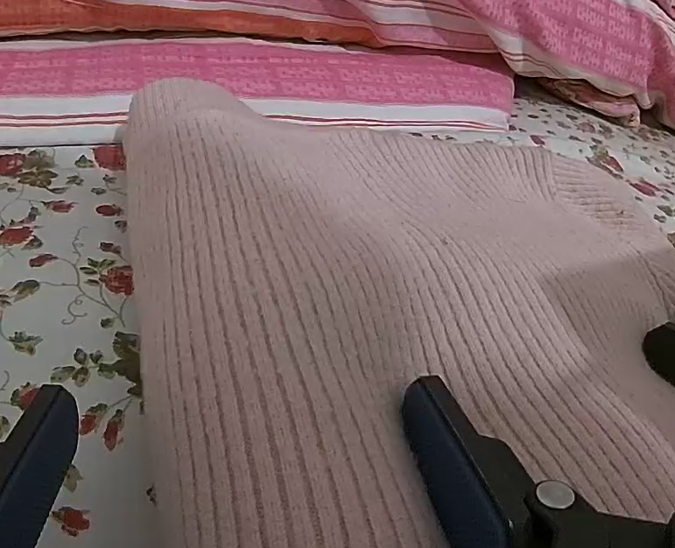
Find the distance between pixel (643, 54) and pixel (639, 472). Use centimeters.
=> 43.8
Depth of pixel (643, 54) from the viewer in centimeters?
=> 40.5
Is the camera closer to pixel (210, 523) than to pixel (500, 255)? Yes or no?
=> Yes
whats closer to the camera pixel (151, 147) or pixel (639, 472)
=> pixel (639, 472)
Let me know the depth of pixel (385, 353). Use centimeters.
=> 12.7
